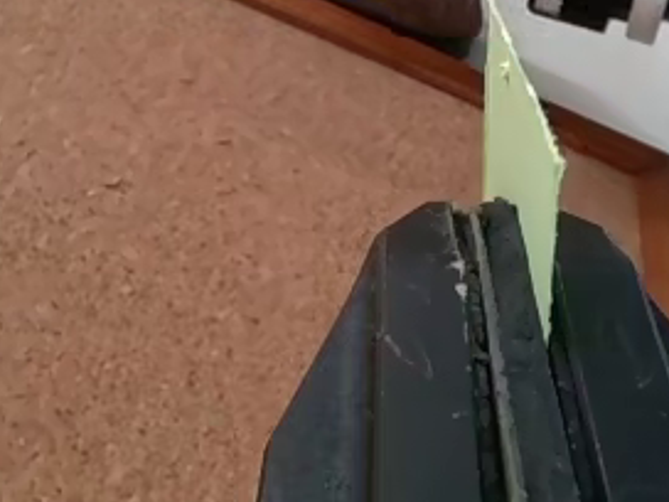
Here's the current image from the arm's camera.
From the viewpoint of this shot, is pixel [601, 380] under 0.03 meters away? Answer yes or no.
No
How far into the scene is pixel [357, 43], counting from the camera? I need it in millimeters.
I'd estimate 321 millimeters.
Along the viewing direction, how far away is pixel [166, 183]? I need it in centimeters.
25.3 centimeters or so.
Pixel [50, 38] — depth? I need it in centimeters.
Roughly 27.2 centimeters.
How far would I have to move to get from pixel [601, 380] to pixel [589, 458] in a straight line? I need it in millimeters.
That's roughly 6 millimeters.
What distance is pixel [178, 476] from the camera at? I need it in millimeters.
Around 203 millimeters.
